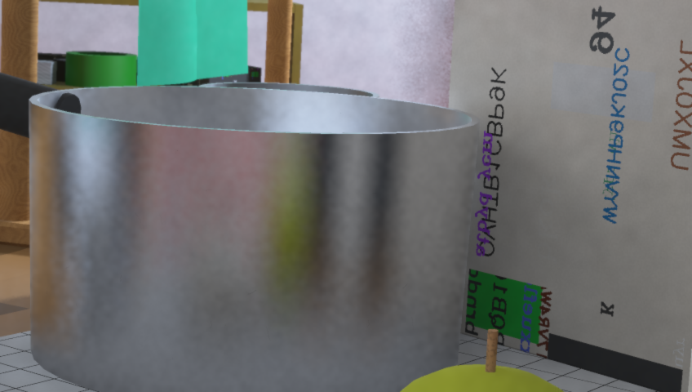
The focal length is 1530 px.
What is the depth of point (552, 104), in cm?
59.7
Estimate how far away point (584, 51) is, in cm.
58.4
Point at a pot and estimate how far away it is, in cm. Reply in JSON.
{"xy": [243, 236], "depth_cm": 50.6}
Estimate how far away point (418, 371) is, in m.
0.546
